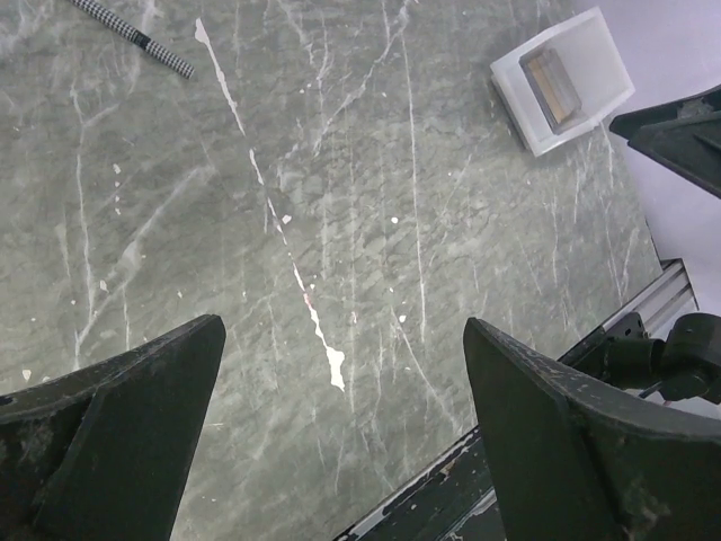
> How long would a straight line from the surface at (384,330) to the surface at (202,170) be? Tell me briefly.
Best guess: 20.6 cm.
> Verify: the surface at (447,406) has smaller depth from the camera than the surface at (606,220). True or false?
true
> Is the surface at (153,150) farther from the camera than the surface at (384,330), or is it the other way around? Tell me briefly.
Looks like the surface at (384,330).
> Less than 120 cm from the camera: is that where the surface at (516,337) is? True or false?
true
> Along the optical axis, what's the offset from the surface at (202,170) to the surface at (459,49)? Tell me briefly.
18.0 cm.
